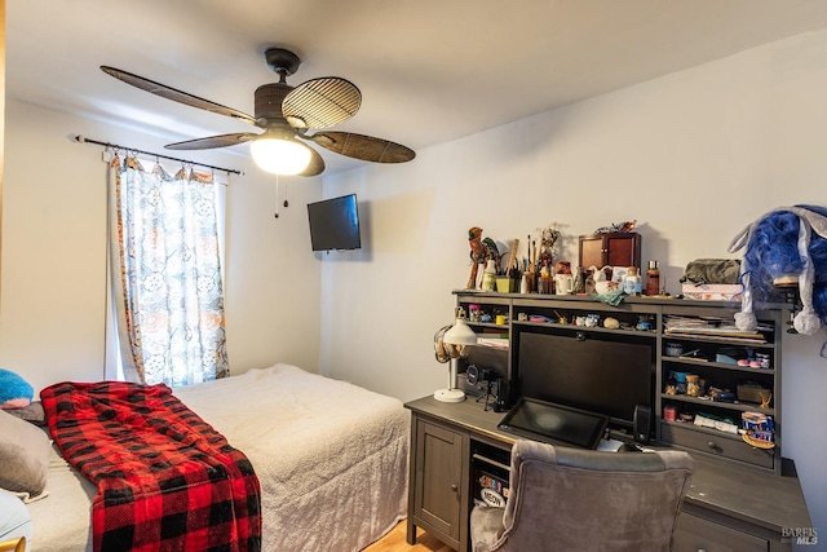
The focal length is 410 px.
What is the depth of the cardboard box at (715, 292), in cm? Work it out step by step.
Edges: (681, 291), (741, 293)
Physical span: about 25.0 cm
Apparent span = sqrt((741 - 681)^2 + (293 - 291)^2) = 60 px
Depth = focal length * physical span / apparent span = 410 * 25.0 / 60 = 170.8 cm
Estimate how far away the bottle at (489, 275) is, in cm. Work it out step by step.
Edges: (490, 259), (488, 291)
Physical span: about 19.8 cm
Apparent span = sqrt((490 - 488)^2 + (291 - 259)^2) = 32 px
Depth = focal length * physical span / apparent span = 410 * 19.8 / 32 = 253.7 cm
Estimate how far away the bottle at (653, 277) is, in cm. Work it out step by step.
Edges: (653, 260), (652, 295)
Physical span: about 16.8 cm
Apparent span = sqrt((653 - 652)^2 + (295 - 260)^2) = 35 px
Depth = focal length * physical span / apparent span = 410 * 16.8 / 35 = 196.8 cm
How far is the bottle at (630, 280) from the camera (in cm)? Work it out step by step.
Edges: (632, 266), (632, 295)
Physical span: about 13.7 cm
Apparent span = 295 - 266 = 29 px
Depth = focal length * physical span / apparent span = 410 * 13.7 / 29 = 193.7 cm
